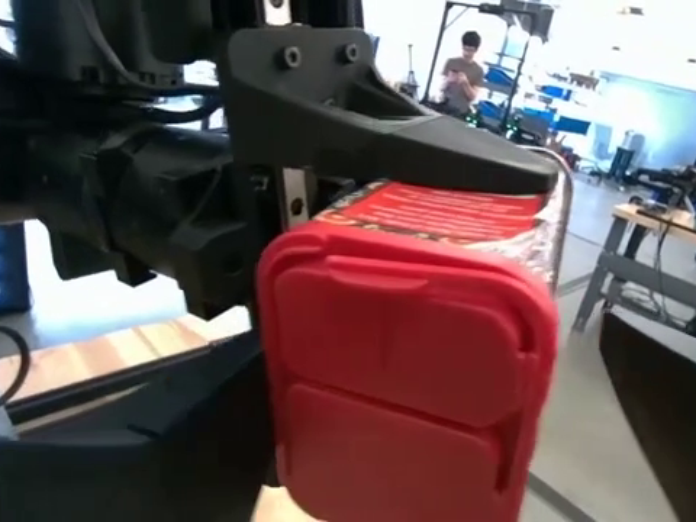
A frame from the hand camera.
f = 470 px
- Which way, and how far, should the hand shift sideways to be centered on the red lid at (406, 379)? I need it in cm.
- 1.2cm left
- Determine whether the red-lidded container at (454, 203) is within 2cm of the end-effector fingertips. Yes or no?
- no
